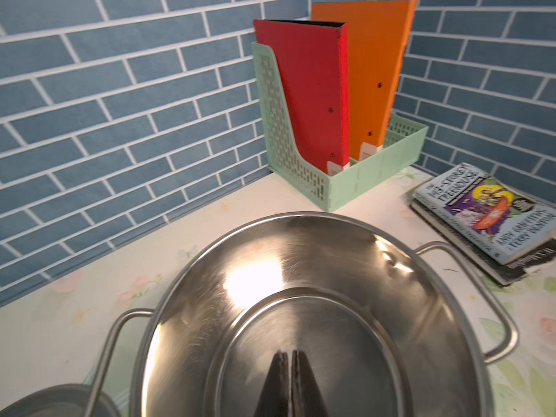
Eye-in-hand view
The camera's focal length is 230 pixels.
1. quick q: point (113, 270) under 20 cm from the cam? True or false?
False
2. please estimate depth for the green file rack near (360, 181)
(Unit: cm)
Around 52.6 cm
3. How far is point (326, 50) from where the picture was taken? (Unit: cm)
Around 35.6 cm
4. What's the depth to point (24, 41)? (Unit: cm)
Around 35.1 cm
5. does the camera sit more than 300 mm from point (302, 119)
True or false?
True
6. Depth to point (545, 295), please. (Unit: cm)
Around 33.8 cm
